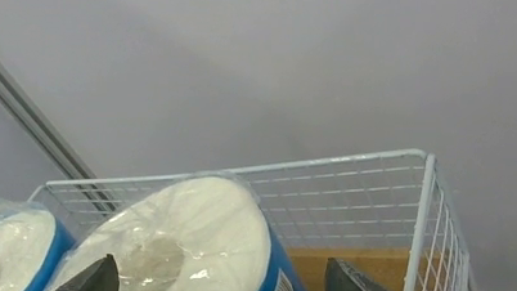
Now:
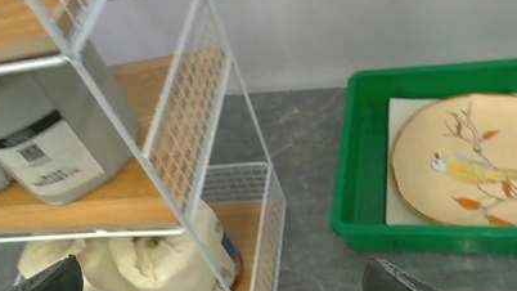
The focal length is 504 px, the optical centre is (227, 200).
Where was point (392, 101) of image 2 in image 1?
out of view
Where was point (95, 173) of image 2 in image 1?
out of view
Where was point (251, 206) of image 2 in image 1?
out of view
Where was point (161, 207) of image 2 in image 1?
out of view
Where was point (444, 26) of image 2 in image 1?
out of view
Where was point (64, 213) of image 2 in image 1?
out of view
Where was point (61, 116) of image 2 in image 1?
out of view
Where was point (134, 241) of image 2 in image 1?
out of view
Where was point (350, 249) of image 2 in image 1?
out of view
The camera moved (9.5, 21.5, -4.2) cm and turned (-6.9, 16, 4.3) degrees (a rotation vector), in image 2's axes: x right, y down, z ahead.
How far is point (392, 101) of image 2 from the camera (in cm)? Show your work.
Same point in image 1: out of view, so can't triangulate
Depth ~ 66.0 cm
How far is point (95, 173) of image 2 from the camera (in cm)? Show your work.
Same point in image 1: out of view, so can't triangulate
Depth ~ 38.4 cm
